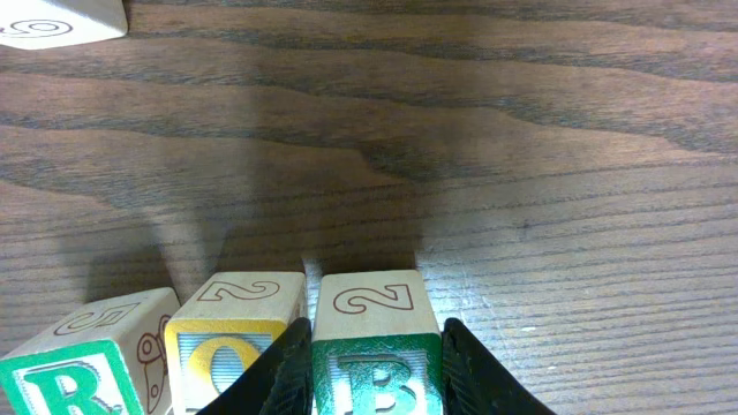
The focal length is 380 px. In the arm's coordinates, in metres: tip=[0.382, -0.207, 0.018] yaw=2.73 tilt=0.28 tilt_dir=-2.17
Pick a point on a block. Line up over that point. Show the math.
Block: at (375, 333)
Where the gripper would land: (368, 340)
Offset right in the image ~ 0.001 m
Offset up in the image ~ 0.009 m
Image right, in the arm's axes = (cos(yaw), sin(yaw)) = (cos(2.73), sin(2.73)) = (-0.916, 0.400)
Image up, in the arm's axes = (-sin(yaw), cos(yaw)) = (-0.400, -0.916)
Move = offset right * image right + offset up * image up = 0.001 * (-0.916, 0.400) + 0.009 * (-0.400, -0.916) = (-0.005, -0.008) m
Target = tip + move = (0.382, -0.207) + (-0.005, -0.008) = (0.377, -0.215) m
Distance to move = sqrt((-0.005)**2 + (-0.008)**2) = 0.009 m
Lined up before the move (within 0.02 m)? 0.009 < 0.02, so yes
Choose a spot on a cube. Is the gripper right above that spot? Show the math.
Cube: at (242, 309)
Where the gripper would land: (368, 340)
Offset right in the image ~ -0.031 m
Offset up in the image ~ 0.008 m
Image right, in the arm's axes = (cos(yaw), sin(yaw)) = (cos(2.73), sin(2.73)) = (-0.916, 0.400)
Image up, in the arm's axes = (-sin(yaw), cos(yaw)) = (-0.400, -0.916)
Move = offset right * image right + offset up * image up = -0.031 * (-0.916, 0.400) + 0.008 * (-0.400, -0.916) = (0.025, -0.020) m
Target = tip + move = (0.382, -0.207) + (0.025, -0.020) = (0.407, -0.227) m
Distance to move = sqrt(0.025**2 + (-0.020)**2) = 0.032 m
Lined up (within 0.02 m)? 0.032 >= 0.02, so no
